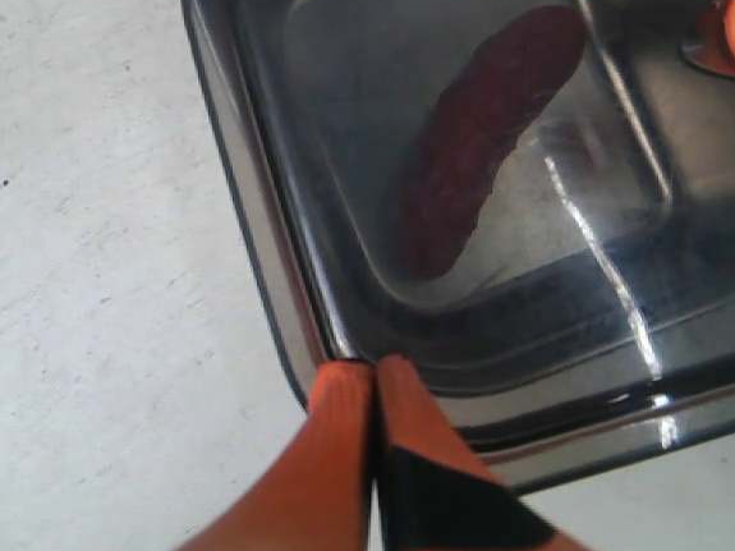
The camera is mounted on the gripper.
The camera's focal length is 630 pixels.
depth from camera for the lid near (573, 308)
Tell me briefly.
=> It's about 20.5 centimeters away.
Estimate how far from the lens point (570, 87) is. Tell me briefly.
=> Around 20.2 centimeters.
Quick check: how far is the lid near (573, 308) from point (416, 3)? Tell me briefly.
=> Approximately 11.2 centimeters.
Can you measure point (9, 246) to point (184, 481)? Tell me briefly.
=> Best guess: 9.4 centimeters.
Guess how far the red sausage near (483, 141) is from the lens. Tell me briefly.
=> It's about 19.1 centimeters away.
